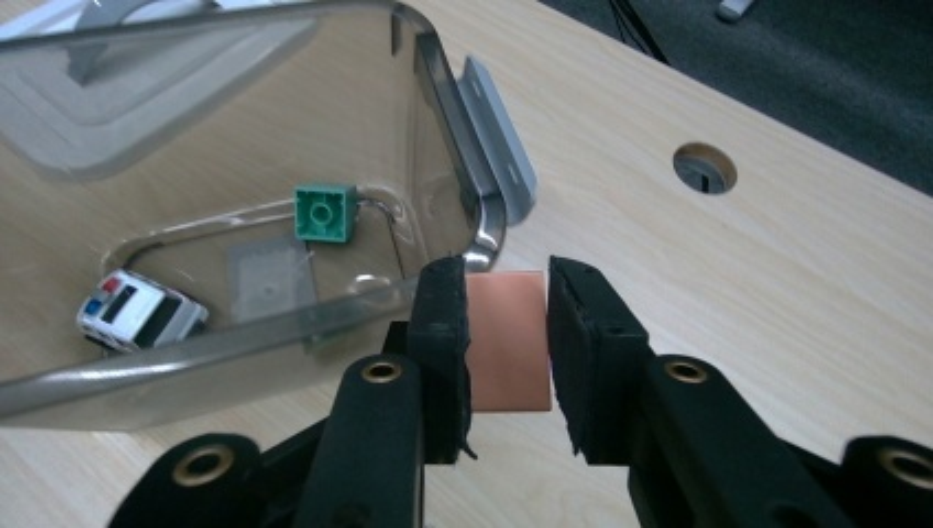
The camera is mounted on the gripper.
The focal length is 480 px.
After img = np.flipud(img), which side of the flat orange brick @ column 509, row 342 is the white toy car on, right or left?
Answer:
left
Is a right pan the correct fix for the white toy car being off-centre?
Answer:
no
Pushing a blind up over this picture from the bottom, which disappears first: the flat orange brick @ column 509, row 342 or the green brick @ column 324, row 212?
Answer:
the flat orange brick
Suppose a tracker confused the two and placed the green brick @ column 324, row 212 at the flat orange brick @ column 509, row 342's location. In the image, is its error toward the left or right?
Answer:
right
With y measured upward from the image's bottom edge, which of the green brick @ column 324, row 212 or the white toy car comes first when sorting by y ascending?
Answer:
the white toy car
